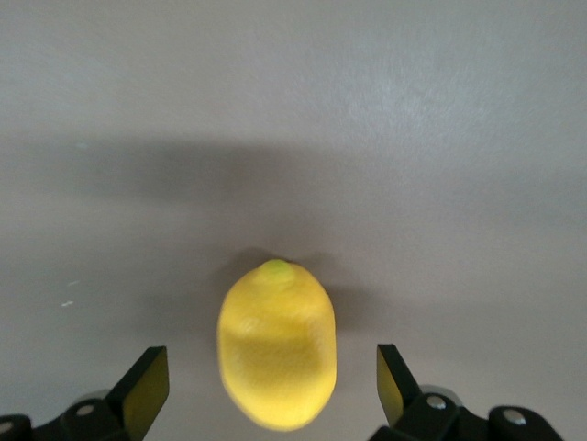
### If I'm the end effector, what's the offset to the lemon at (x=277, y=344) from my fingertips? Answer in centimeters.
Right: 0.2 cm, up: 0.3 cm, back: 0.0 cm

